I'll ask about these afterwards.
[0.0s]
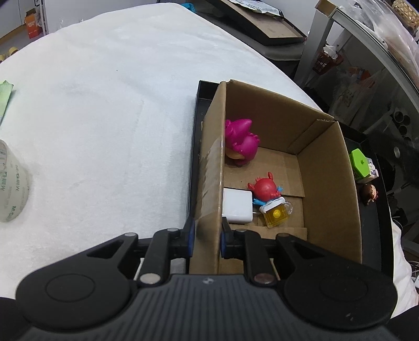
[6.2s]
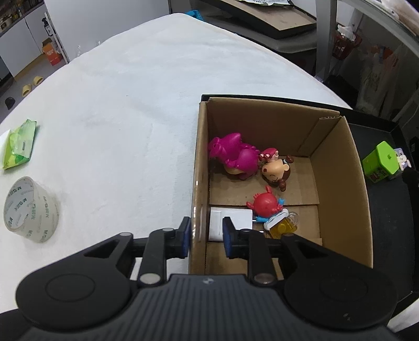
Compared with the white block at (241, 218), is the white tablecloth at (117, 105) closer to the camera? No
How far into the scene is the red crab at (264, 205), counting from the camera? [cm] 19.3 centimeters
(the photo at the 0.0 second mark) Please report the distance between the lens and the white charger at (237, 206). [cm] 19.7 centimeters
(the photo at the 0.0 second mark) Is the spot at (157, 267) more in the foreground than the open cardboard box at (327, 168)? Yes
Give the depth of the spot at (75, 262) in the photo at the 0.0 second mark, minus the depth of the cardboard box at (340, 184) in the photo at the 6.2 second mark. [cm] -11.2 centimeters
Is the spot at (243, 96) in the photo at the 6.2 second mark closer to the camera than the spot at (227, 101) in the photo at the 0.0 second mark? No
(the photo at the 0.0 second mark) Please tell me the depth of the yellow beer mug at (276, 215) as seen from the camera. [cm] 20.3 centimeters
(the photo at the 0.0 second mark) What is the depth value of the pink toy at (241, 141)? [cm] 20.1 centimeters
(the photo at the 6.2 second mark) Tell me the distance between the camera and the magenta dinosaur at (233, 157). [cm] 19.6 centimeters
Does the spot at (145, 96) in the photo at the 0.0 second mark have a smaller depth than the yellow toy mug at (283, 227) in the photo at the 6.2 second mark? No
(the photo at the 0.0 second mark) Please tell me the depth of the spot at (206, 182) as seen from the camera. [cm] 15.1 centimeters
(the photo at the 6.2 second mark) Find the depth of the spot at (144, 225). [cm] 21.1 centimeters
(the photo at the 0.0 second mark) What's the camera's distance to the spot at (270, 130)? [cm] 22.4 centimeters
